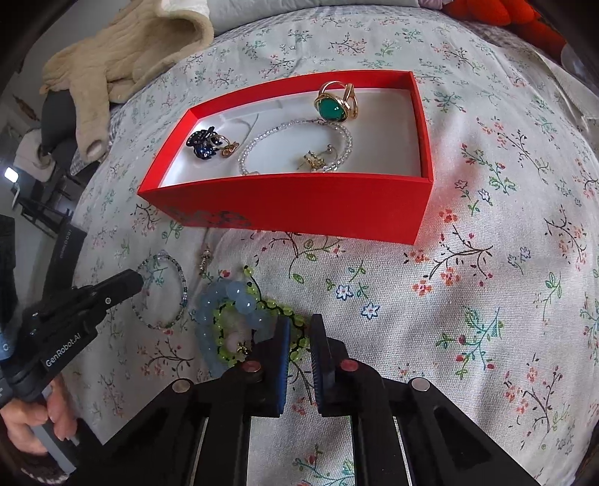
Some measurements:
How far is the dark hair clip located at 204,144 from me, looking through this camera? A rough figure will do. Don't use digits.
one hundred thirty-six millimetres
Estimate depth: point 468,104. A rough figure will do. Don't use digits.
one hundred thirty millimetres
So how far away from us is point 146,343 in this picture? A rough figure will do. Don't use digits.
one hundred fifty-six millimetres
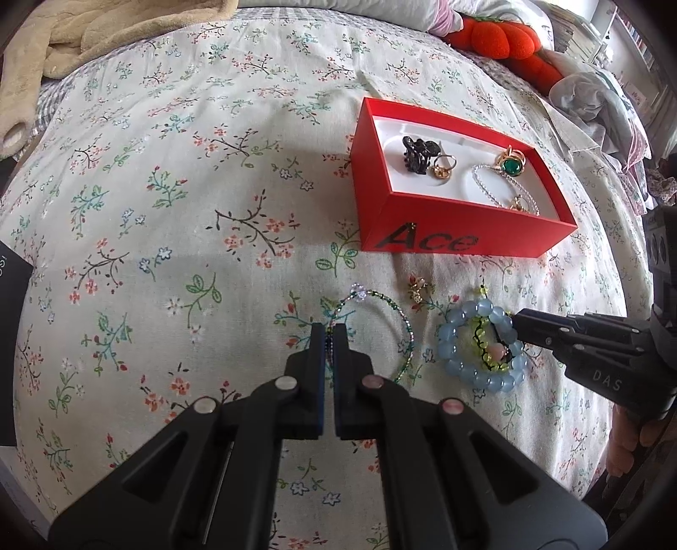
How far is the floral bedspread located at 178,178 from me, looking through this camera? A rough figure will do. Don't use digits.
one hundred sixty-five millimetres
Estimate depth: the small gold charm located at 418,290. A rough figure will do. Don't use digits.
one hundred fifty-nine millimetres
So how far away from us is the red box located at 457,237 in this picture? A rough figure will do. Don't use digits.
one hundred fifty millimetres
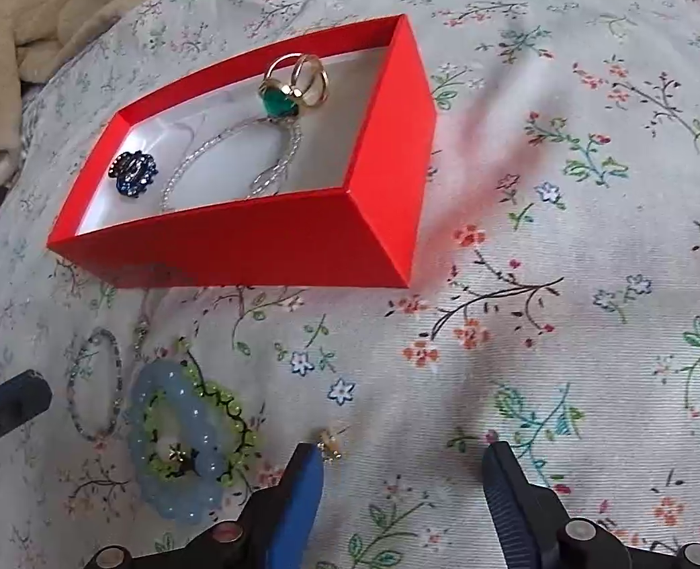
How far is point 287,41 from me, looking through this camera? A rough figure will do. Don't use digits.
one hundred fifty-five millimetres
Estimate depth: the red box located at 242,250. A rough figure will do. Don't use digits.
one hundred forty-two millimetres
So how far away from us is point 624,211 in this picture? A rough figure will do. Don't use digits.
one hundred twenty-nine millimetres
